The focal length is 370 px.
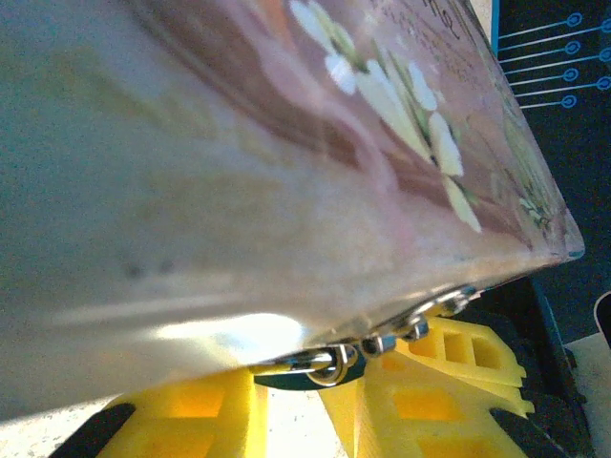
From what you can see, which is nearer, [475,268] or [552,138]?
[475,268]

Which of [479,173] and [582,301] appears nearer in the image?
[479,173]

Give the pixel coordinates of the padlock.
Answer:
[297, 379]

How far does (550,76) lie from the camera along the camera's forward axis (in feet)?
1.771

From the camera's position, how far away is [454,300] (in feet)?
0.266

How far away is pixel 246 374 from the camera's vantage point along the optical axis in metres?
0.073

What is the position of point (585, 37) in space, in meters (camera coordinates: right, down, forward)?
(0.388, -0.264, 0.509)

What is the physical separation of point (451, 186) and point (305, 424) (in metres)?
0.238

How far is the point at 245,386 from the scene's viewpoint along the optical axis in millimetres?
68

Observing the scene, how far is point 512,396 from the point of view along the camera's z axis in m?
0.118

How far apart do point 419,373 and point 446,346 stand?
60 millimetres

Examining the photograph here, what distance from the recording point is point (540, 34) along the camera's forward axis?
540 mm

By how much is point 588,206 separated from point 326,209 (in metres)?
0.621

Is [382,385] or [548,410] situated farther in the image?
[548,410]

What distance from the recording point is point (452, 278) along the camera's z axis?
76mm

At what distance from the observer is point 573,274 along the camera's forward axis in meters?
0.552

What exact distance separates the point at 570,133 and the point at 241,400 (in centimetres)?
63.5

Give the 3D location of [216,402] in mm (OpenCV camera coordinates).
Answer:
(-16, 31, 66)
